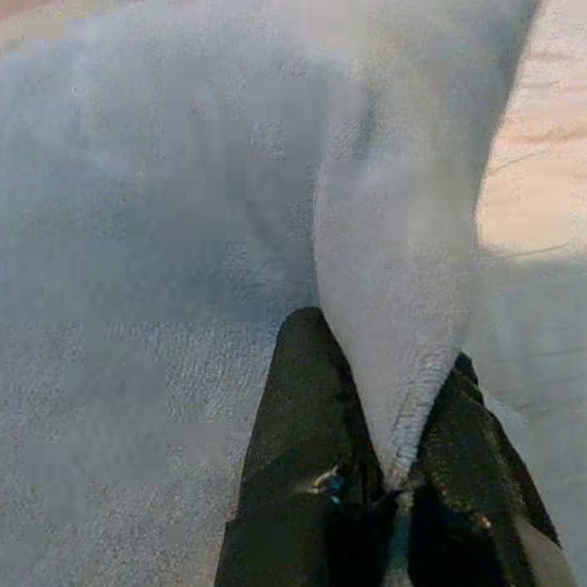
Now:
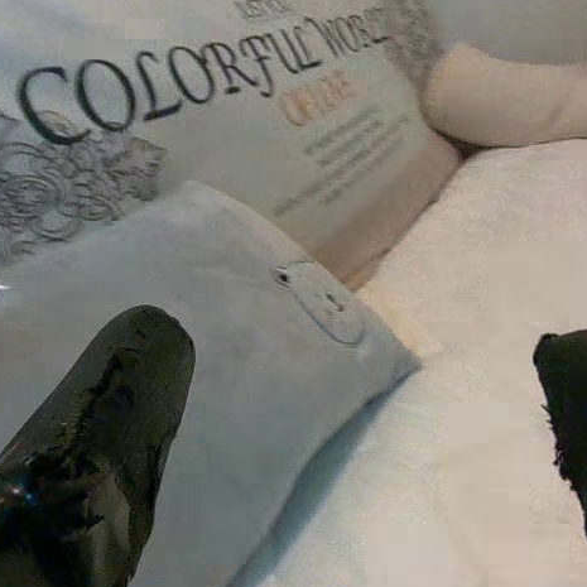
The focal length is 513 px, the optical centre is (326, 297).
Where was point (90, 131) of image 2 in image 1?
out of view
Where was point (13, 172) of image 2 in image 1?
out of view
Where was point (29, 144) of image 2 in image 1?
out of view
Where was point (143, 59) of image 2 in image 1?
out of view
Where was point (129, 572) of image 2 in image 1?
on the gripper
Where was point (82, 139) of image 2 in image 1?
out of view
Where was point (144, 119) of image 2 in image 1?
out of view
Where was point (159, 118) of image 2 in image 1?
out of view
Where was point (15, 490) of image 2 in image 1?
on the gripper
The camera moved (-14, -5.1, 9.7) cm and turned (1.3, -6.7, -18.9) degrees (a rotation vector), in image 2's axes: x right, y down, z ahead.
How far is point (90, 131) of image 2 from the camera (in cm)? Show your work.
In image 1: out of view, so can't triangulate
Estimated depth: about 38.2 cm
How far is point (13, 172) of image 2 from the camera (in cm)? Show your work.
In image 1: out of view, so can't triangulate
Estimated depth: about 34.0 cm
